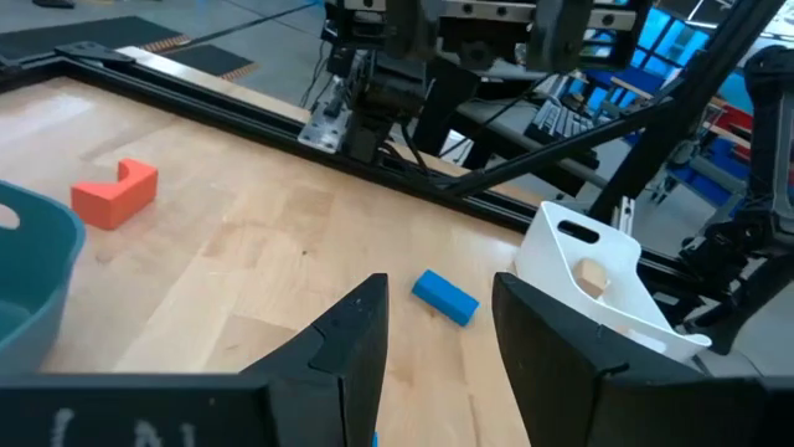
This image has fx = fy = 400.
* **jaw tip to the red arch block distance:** 29.8 cm.
